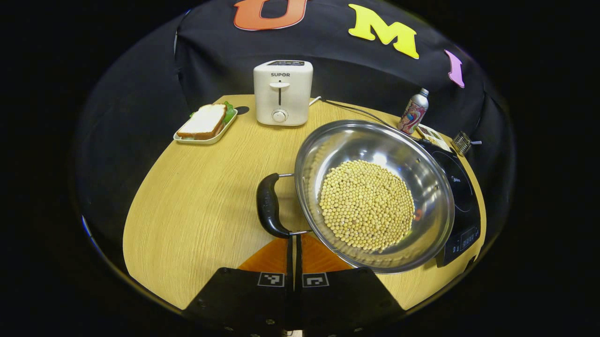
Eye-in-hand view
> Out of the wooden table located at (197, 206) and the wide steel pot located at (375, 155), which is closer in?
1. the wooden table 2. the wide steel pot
1
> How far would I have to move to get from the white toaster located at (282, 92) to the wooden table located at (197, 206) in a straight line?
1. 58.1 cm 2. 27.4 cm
2
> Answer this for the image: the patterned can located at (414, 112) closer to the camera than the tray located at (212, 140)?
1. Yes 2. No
2
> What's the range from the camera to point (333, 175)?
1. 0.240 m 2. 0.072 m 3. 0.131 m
1
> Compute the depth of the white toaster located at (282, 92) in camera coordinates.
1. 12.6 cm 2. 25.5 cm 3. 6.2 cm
2
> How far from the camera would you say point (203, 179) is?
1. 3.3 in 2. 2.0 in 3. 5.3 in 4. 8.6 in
4
